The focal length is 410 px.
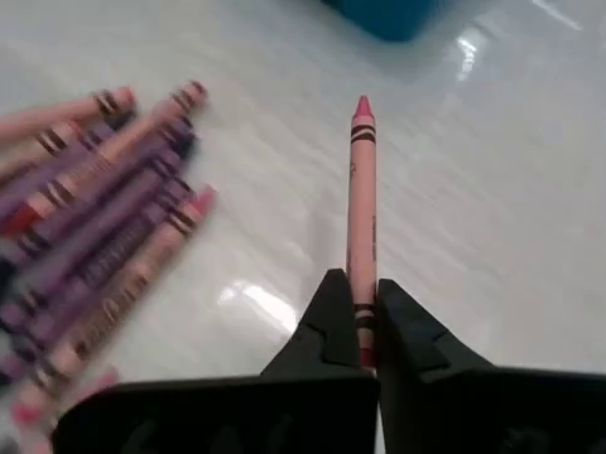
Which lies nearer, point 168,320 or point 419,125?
point 168,320

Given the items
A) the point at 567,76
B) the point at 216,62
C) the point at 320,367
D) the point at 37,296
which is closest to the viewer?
the point at 320,367

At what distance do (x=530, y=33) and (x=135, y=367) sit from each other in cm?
30.4

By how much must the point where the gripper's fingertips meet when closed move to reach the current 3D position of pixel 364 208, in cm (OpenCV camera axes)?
(0.0, -2.4, 0.1)

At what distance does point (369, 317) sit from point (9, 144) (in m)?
0.152

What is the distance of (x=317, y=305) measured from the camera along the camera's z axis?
85 mm

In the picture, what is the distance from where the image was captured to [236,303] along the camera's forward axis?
0.149 m

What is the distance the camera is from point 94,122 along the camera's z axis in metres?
0.171

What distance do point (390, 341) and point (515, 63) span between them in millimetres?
244

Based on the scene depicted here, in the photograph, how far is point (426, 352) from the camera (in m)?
0.065

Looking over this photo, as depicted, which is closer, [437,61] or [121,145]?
[121,145]

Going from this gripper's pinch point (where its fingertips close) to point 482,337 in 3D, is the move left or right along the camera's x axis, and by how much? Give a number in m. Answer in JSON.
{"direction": "right", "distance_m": 0.054}

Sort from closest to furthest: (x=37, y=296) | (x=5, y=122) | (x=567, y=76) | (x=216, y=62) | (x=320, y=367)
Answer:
(x=320, y=367) < (x=37, y=296) < (x=5, y=122) < (x=216, y=62) < (x=567, y=76)

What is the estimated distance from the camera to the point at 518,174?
21.0cm

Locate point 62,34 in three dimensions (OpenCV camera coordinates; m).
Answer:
(-0.116, -0.093, 0.203)

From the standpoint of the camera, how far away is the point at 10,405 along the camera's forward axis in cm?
12.0

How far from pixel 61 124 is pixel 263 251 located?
9.3 cm

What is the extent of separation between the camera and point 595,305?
0.565 feet

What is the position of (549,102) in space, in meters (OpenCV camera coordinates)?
(0.151, -0.076, 0.240)

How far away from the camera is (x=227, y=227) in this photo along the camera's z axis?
166mm

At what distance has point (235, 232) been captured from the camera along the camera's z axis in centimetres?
16.5

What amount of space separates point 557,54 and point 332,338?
11.21 inches

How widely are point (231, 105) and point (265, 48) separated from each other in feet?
0.149

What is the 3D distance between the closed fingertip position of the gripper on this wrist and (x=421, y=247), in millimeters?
76

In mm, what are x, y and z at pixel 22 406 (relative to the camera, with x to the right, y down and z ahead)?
(-78, 50, 117)

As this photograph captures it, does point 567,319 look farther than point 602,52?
No

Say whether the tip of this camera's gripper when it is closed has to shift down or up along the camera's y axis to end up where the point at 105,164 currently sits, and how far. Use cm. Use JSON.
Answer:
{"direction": "up", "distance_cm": 4.3}
